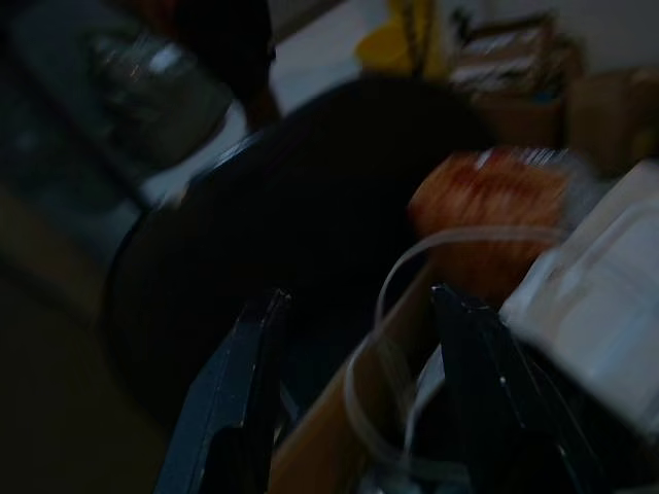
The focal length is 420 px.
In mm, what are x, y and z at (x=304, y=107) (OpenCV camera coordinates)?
(-27, -128, 384)

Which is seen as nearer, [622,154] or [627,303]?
[627,303]

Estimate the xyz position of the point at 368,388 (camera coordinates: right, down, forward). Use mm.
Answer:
(31, 128, 380)

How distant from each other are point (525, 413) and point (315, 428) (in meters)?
0.320

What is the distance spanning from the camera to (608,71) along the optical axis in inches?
34.16

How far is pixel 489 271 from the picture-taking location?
35.6 cm

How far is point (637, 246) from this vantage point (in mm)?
308

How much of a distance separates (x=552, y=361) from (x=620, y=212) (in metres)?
0.136

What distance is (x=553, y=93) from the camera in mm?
921

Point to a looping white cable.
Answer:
[380, 310]

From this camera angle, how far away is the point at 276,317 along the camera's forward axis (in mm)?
93

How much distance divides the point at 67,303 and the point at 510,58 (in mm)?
965

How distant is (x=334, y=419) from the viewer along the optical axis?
0.363 metres

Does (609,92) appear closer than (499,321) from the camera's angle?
No

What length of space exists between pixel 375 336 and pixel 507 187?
0.175m

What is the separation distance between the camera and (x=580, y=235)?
0.321m

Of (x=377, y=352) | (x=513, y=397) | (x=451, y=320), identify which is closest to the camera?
(x=513, y=397)

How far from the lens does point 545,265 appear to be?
1.023 feet
